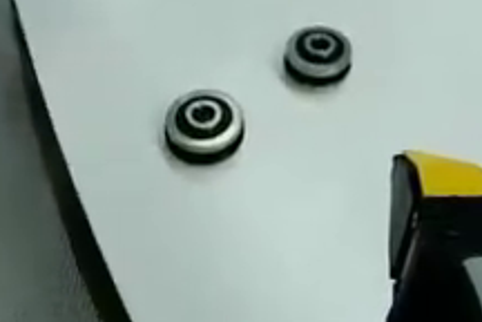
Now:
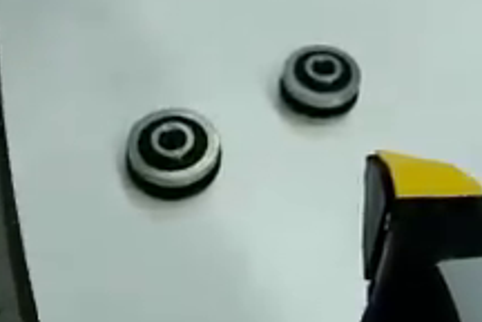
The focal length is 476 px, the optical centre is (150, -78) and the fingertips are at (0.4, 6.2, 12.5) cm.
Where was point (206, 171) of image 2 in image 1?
[233, 138]
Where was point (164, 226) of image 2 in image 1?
[204, 187]
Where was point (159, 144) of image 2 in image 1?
[193, 118]
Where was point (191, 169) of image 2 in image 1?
[221, 137]
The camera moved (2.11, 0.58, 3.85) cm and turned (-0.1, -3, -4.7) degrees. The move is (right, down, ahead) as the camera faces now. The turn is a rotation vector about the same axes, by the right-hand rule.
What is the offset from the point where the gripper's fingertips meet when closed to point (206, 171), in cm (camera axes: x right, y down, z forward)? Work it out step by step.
Match in image 1: (233, 138)
Lens distortion: large, but it mostly cancels out here
Without the rotation = (233, 138) rotated by (0.1, 3, 4.7) degrees = (241, 146)
Disparity in x = 241 − 206 = 35 px
Pixels from centre = 241 − 150 = 91 px
Depth = (focal length × move right − pixels from centre × move ahead) ÷ disparity = (476 × 2.11 − 91 × 3.85) ÷ 35 = (1004.36 − 350.35) ÷ 35 = 654.01 ÷ 35 = 18.7 cm
Right of the camera ≈ 2.4 cm
Down from the camera ≈ 10.9 cm
Offset = (right, down, depth) − fingertips = (2.4, 10.9, 18.7) − (0.4, 6.2, 12.5) = (2.0, 4.7, 6.2) cm
Between the fingers? no
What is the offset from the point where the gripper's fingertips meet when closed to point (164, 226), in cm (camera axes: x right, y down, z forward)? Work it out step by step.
Match in image 1: (204, 187)
Lens distortion: large, but it mostly cancels out here
Without the rotation = (204, 187) rotated by (0.1, 3, 4.7) degrees = (207, 192)
Disparity in x = 207 − 164 = 43 px
Pixels from centre = 207 − 150 = 57 px
Depth = (focal length × move right − pixels from centre × move ahead) ÷ disparity = (476 × 2.11 − 57 × 3.85) ÷ 43 = (1004.36 − 219.45) ÷ 43 = 784.91 ÷ 43 = 18.3 cm
Right of the camera ≈ 0.6 cm
Down from the camera ≈ 13.7 cm
Offset = (right, down, depth) − fingertips = (0.6, 13.7, 18.3) − (0.4, 6.2, 12.5) = (0.2, 7.5, 5.8) cm
Between the fingers? no
